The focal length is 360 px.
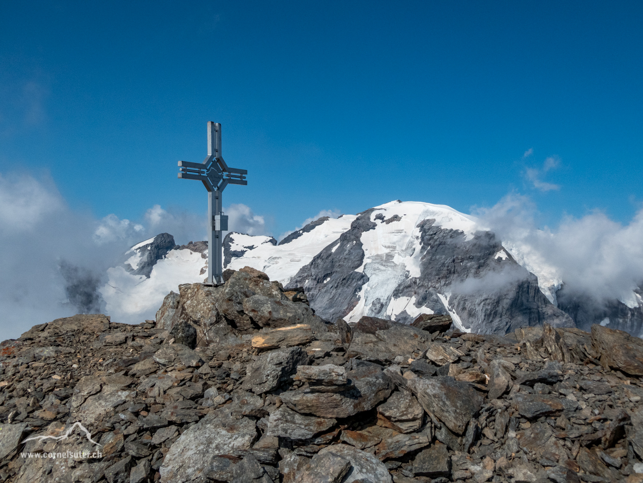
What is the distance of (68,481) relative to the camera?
7.05m

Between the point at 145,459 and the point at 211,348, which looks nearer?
the point at 145,459

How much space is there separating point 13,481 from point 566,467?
1060cm

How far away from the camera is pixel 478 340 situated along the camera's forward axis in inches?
442

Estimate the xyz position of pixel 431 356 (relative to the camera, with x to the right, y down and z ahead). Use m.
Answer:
(2.93, 3.09, 9.70)

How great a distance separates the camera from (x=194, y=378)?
30.2ft

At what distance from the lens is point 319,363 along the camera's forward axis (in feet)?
31.6

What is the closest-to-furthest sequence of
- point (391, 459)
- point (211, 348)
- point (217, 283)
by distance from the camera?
point (391, 459), point (211, 348), point (217, 283)

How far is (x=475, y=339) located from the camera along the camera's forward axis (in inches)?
442

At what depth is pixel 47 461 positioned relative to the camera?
7.50 meters

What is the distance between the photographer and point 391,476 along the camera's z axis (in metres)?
6.43

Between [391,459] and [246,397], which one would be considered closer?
[391,459]

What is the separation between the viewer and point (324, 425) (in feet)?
23.5

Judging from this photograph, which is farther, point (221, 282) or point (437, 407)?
point (221, 282)

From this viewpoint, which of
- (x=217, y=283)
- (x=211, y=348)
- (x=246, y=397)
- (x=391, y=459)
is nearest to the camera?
(x=391, y=459)

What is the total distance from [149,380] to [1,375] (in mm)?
4496

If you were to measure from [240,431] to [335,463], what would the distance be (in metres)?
2.26

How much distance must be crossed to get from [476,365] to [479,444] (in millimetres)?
2584

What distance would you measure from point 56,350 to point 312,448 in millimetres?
9161

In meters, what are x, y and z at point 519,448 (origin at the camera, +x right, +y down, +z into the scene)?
(3.65, 3.81, 6.69)

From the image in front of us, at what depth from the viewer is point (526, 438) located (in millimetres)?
6828

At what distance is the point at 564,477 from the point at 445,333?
240 inches

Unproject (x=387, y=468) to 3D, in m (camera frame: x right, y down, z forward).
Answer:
(1.21, 4.14, 6.62)
